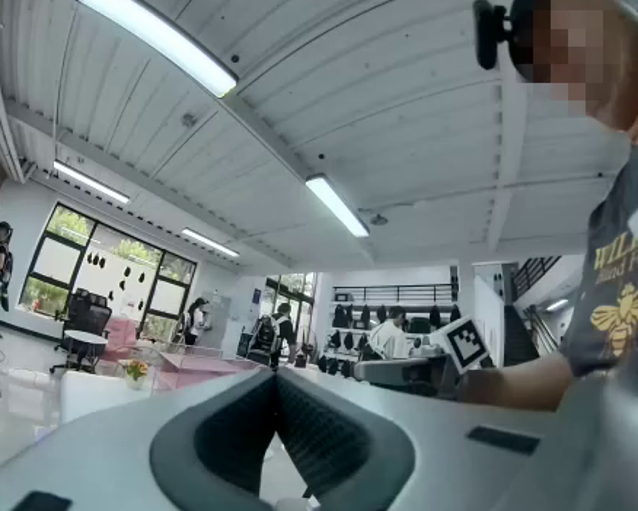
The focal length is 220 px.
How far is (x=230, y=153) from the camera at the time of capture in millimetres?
2133

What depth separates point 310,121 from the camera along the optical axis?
1757 millimetres

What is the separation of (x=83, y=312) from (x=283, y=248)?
366.5cm

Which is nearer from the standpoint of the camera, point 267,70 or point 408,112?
point 267,70

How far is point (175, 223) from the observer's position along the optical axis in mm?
3824

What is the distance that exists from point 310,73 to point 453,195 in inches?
79.05

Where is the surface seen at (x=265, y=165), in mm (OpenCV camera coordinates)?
(-562, -1012, 2293)

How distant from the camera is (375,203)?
2.784 meters

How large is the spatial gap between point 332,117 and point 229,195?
1840mm

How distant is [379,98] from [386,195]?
1.256m

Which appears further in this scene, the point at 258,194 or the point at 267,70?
the point at 258,194

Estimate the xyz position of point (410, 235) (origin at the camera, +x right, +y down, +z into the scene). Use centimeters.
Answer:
(142.4, -32.1, 341.0)

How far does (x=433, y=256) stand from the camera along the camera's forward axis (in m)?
3.669

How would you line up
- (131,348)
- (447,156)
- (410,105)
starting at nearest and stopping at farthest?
1. (410,105)
2. (447,156)
3. (131,348)

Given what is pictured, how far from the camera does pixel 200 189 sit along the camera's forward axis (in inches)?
108.94

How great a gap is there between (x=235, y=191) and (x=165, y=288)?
3.448m

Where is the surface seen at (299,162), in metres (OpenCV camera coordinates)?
(-0.178, -0.951, 2.148)

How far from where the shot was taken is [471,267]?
327.8cm

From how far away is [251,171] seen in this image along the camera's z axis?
2391mm

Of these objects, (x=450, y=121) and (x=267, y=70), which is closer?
(x=267, y=70)

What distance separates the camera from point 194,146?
2.013 metres

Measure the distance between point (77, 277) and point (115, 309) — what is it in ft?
3.462

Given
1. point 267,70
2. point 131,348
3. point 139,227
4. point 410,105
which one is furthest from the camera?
point 139,227
